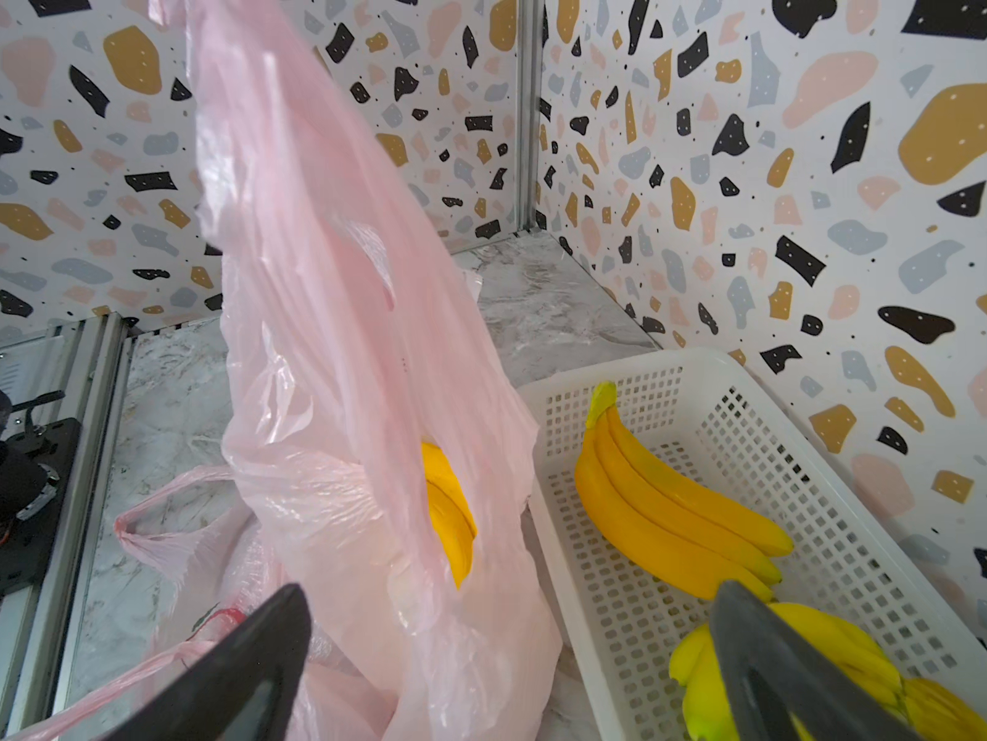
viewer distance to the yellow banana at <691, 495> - 16 in
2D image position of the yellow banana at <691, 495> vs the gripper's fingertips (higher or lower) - higher
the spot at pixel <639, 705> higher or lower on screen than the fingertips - lower
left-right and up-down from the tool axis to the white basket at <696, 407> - 8 in to the right; 7 in down
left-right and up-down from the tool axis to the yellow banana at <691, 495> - 7 in to the right; 8 in down
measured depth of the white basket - 19 in
